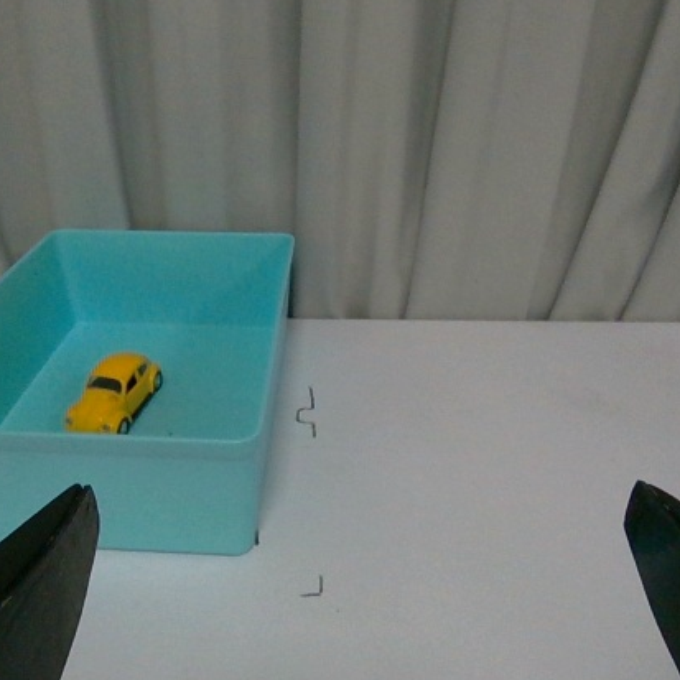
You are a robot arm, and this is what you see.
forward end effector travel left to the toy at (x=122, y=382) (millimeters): 335
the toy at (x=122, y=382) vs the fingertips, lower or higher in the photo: higher
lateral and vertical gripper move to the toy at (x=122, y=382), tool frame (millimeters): left by 135, down by 195
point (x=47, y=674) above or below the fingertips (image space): below
